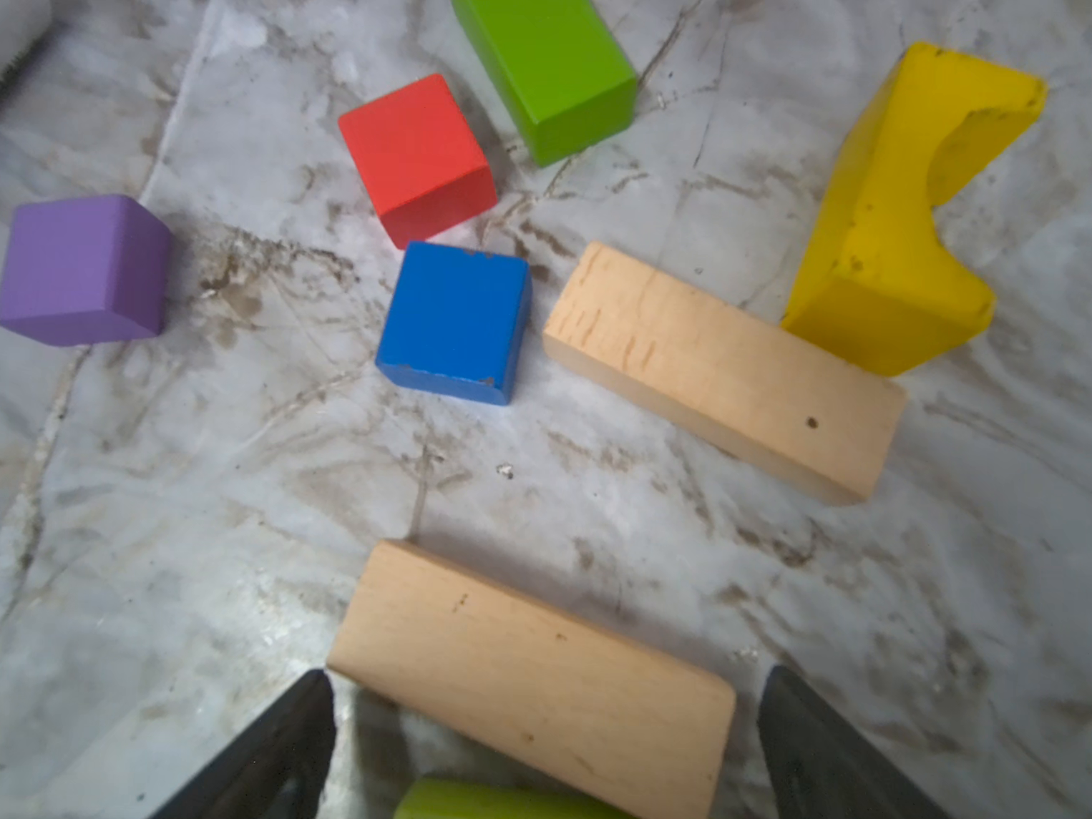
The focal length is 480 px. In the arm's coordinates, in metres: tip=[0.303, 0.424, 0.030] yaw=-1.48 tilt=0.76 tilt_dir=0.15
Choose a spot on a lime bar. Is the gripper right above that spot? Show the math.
Lime bar: pixel (561, 72)
Going straight down, the gripper lands at: (543, 693)
Error right in the image: about 0.006 m
Error up in the image: about 0.135 m
Image right, in the arm's axes = (cos(yaw), sin(yaw)) = (cos(-1.48), sin(-1.48)) = (0.091, -0.996)
Image up, in the arm's axes = (-sin(yaw), cos(yaw)) = (0.996, 0.091)
Move = error right * image right + error up * image up = 0.006 * (0.091, -0.996) + 0.135 * (0.996, 0.091) = (0.135, 0.006) m
Goal = tip + move = (0.303, 0.424) + (0.135, 0.006) = (0.438, 0.430) m
Distance to move = sqrt(0.135^2 + 0.006^2) = 0.135 m
Lined up (within 0.02 m)? 0.135 >= 0.02, so no
